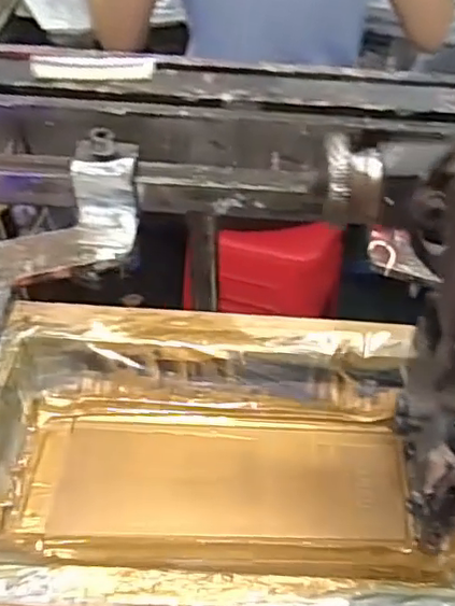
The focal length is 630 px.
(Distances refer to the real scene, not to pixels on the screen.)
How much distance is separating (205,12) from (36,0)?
59.9 centimetres

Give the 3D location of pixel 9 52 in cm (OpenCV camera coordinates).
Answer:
(-12.1, -13.4, 41.6)

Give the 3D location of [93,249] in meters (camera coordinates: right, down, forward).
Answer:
(-0.067, -0.023, 0.346)

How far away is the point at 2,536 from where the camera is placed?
9.75 inches

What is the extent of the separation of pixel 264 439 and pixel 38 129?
0.733ft

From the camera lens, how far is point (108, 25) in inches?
48.91

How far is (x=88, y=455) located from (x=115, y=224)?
13.7 centimetres

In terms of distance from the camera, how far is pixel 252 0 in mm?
1118

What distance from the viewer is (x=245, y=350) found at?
0.30 meters

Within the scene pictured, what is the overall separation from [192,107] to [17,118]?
0.10 metres

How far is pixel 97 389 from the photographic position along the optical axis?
30.5 cm

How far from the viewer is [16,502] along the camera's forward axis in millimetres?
262

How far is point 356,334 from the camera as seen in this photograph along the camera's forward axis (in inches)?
12.01

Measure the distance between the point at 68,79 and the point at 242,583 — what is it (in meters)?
0.30

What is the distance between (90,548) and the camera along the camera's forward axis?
0.24m

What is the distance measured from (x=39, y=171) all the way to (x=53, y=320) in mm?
91

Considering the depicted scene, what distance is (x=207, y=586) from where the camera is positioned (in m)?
0.21

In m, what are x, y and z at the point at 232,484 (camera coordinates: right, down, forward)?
(0.002, 0.081, 0.272)
